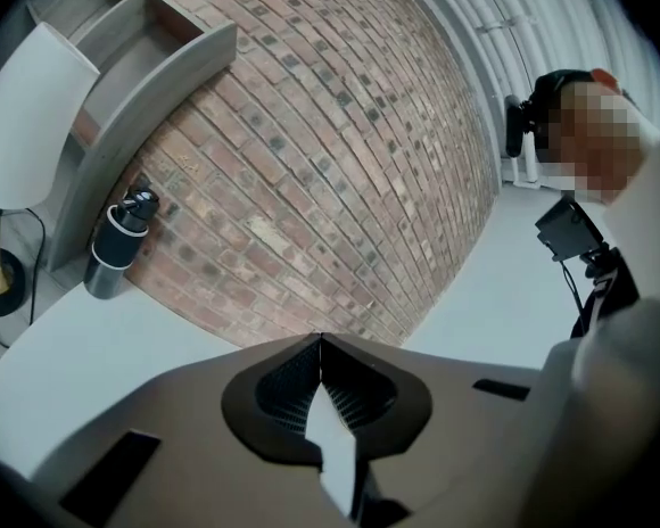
<question>Could you figure out which of the spot at (412, 129) and the spot at (163, 266) is farther away?</question>
<answer>spot at (412, 129)</answer>
<question>Need the closer of the spot at (469, 233) and the spot at (352, 303) to the camera.</question>
<answer>spot at (352, 303)</answer>
<question>Estimate depth: the spot at (461, 147). Measure in inches. Leave out the unit.</question>
<answer>24.4</answer>
<question>Distance of the spot at (163, 266) relative to the spot at (412, 129) (inches)? Leave out the unit.</question>
<answer>33.6</answer>
<question>Tell me the distance between the spot at (469, 233) and the spot at (352, 303). Measure in inches. Leave out the unit.</question>
<answer>34.4</answer>
<question>does the spot at (460, 282) exceed 20 inches in distance from the camera
True or false?</question>
<answer>true</answer>
<question>Depth reading at the spot at (164, 300) (inches)? Leave out the unit.</question>
<answer>13.3</answer>
<question>How far is it from the spot at (164, 300) over to the spot at (460, 282) (inches)? Leave out the unit.</question>
<answer>54.6</answer>
